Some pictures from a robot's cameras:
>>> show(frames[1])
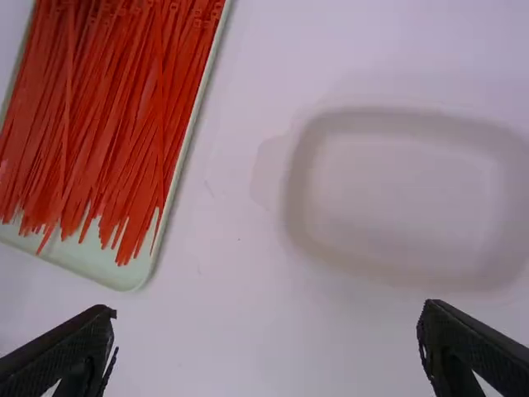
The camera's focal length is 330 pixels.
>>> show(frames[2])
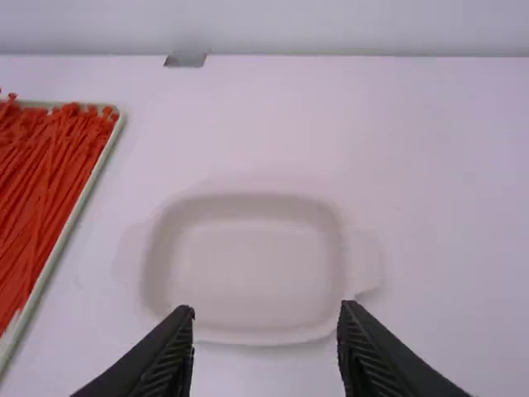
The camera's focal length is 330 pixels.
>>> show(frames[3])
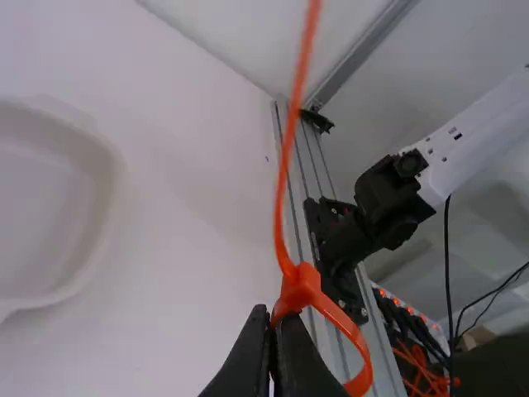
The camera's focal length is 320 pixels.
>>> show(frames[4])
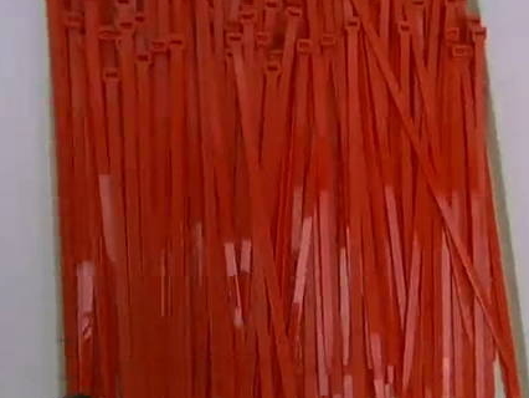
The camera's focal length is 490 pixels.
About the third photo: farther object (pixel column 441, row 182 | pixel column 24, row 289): Pixel column 441, row 182
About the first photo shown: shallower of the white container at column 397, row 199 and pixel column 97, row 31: The white container at column 397, row 199
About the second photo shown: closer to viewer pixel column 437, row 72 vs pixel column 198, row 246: Pixel column 198, row 246
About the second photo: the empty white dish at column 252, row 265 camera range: 0.32 m
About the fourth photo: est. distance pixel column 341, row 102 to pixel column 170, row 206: 0.12 m
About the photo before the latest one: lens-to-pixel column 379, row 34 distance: 0.74 m
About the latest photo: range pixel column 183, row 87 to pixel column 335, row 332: 0.16 m
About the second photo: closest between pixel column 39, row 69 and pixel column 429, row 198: Pixel column 429, row 198
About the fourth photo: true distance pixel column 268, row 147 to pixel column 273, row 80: 0.04 m
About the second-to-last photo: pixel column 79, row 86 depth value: 0.41 m
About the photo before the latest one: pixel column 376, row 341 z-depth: 0.40 m
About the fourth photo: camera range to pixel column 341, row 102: 0.29 m
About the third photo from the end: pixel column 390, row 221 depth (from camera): 0.34 m
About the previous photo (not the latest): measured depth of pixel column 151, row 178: 0.39 m
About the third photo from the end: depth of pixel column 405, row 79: 0.45 m
